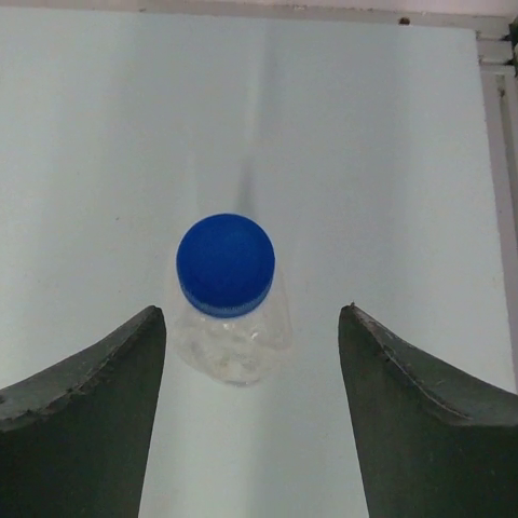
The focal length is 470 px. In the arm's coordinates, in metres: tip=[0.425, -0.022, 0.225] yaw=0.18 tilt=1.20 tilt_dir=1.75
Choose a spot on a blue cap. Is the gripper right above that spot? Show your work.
Blue cap: pixel (223, 259)
Spot straight below the gripper: (249, 315)
Gap right in the picture ~ -0.008 m
Gap up in the picture ~ 0.014 m
Picture right, in the arm's axes = (cos(yaw), sin(yaw)) = (cos(0.18), sin(0.18)) = (0.984, 0.179)
Picture up, in the arm's axes = (-sin(yaw), cos(yaw)) = (-0.179, 0.984)
Move = gap right * picture right + gap up * picture up = -0.008 * (0.984, 0.179) + 0.014 * (-0.179, 0.984) = (-0.010, 0.012) m
Target = tip + move = (0.425, -0.022) + (-0.010, 0.012) = (0.415, -0.010) m
Length of the move = sqrt((-0.010)**2 + 0.012**2) = 0.016 m
Lined up (within 0.02 m)? 0.016 < 0.02, so yes
